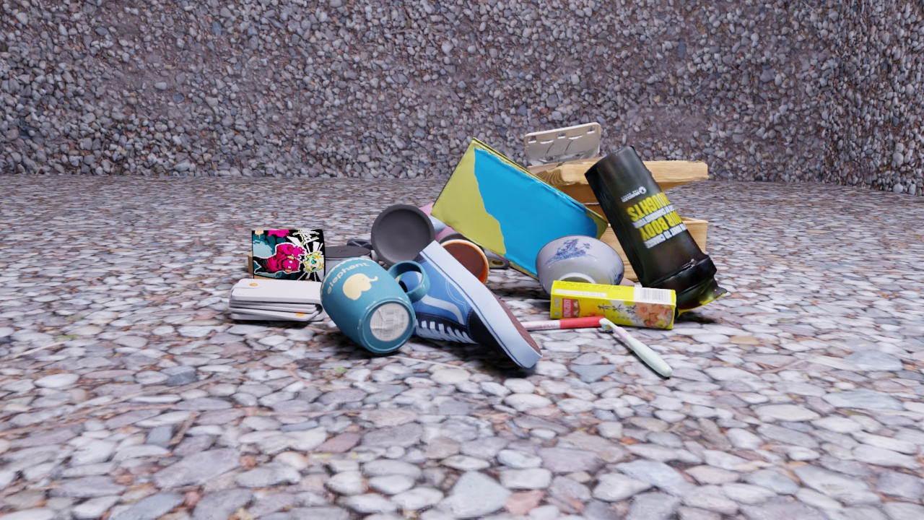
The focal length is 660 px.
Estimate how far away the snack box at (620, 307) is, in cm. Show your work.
Opposite edges: (550, 298), (675, 309)
Real span across the view ≈ 15.3 cm
Span in the image = √((675 − 550)² + (309 − 298)²) = 125 px
Depth = focal length × real span / span in the image = 660 × 15.3 / 125 = 80.8 cm
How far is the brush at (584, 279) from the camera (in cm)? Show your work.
Opposite edges: (542, 287), (630, 279)
Real span across the view ≈ 12.8 cm
Span in the image = √((630 − 542)² + (287 − 279)²) = 88 px
Depth = focal length × real span / span in the image = 660 × 12.8 / 88 = 96.0 cm
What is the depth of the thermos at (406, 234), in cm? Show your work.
Opposite edges: (371, 234), (435, 234)
Real span across the view ≈ 9.5 cm
Span in the image = 435 − 371 = 64 px
Depth = focal length × real span / span in the image = 660 × 9.5 / 64 = 98.0 cm
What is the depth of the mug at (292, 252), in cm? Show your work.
Opposite edges: (251, 255), (324, 255)
Real span across the view ≈ 10.7 cm
Span in the image = 324 − 251 = 73 px
Depth = focal length × real span / span in the image = 660 × 10.7 / 73 = 96.7 cm
